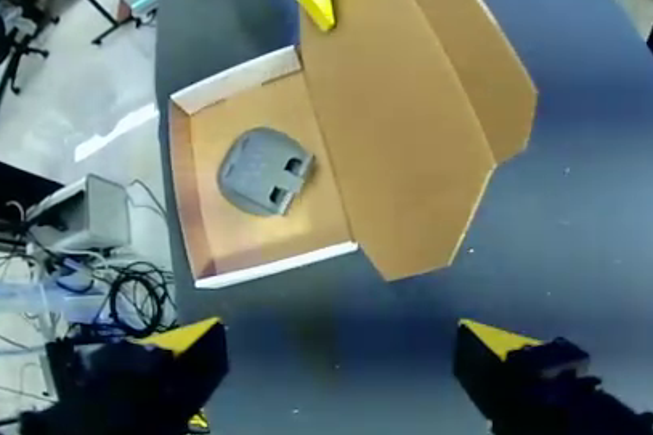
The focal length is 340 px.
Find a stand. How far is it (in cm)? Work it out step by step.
Location: (267, 170)
Opposite edges: (238, 208), (287, 135)
Size in pixels = √((287 − 238)² + (208 − 135)²) = 88 px
Actual size ≈ 8.5 cm
Depth = focal length × actual size ÷ size in pixels = 340 × 8.5 ÷ 88 = 32.8 cm
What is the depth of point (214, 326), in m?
0.10
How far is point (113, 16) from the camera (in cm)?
152.7
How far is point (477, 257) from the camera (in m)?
0.28
